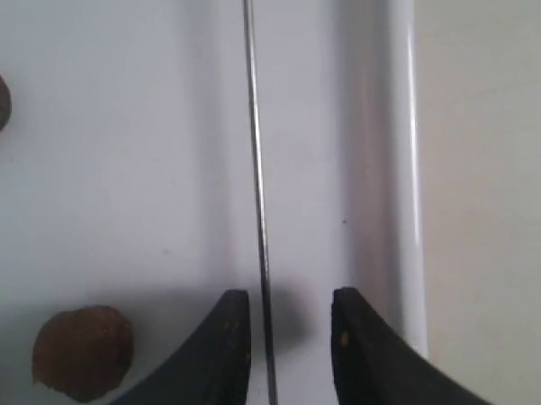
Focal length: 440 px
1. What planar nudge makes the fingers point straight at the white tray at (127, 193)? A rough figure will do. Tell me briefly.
Roughly 5 centimeters left and 3 centimeters up.
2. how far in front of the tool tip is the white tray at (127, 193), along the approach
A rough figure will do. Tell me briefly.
Something like 2 centimeters.
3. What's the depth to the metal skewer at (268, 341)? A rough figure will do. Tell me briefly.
13 centimeters, roughly.
